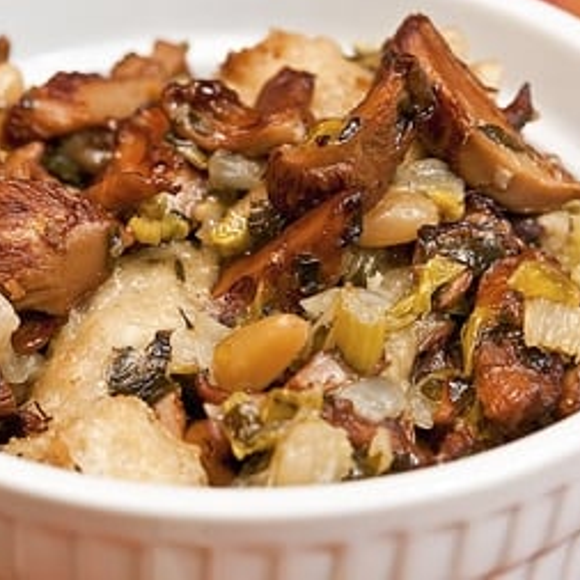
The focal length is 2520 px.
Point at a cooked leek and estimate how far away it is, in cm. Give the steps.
Position in the image: (425, 287)
Edge pixels: (395, 322), (452, 260)
Size in pixels = √((452 − 395)² + (322 − 260)²) = 84 px
Real size ≈ 1.0 cm
Depth = focal length × real size / size in pixels = 2520 × 1.0 / 84 = 30.0 cm
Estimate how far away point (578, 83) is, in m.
0.349
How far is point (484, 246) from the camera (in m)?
0.308
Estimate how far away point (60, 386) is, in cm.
30.1
